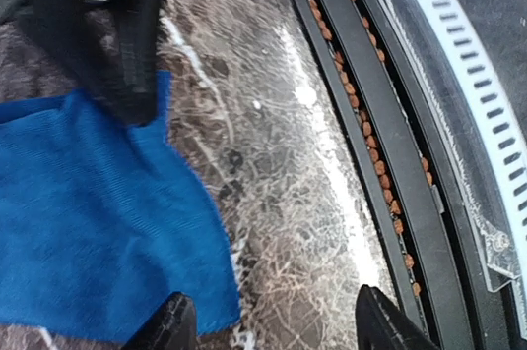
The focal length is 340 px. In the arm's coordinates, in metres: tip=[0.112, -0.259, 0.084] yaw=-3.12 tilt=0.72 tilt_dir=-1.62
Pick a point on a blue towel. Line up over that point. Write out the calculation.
Blue towel: pixel (90, 220)
Spot straight below the gripper: (267, 275)
Error right in the picture: about -0.091 m
Error up in the picture: about 0.025 m
Picture right, in the arm's axes = (cos(yaw), sin(yaw)) = (cos(-3.12), sin(-3.12)) = (-1.000, -0.022)
Picture up, in the arm's axes = (-sin(yaw), cos(yaw)) = (0.022, -1.000)
Move = error right * picture right + error up * picture up = -0.091 * (-1.000, -0.022) + 0.025 * (0.022, -1.000) = (0.092, -0.023) m
Goal = tip + move = (0.112, -0.259) + (0.092, -0.023) = (0.204, -0.282) m
Length of the move = sqrt(0.092^2 + (-0.023)^2) = 0.095 m
Already lined up (within 0.02 m)? 0.095 >= 0.02, so no
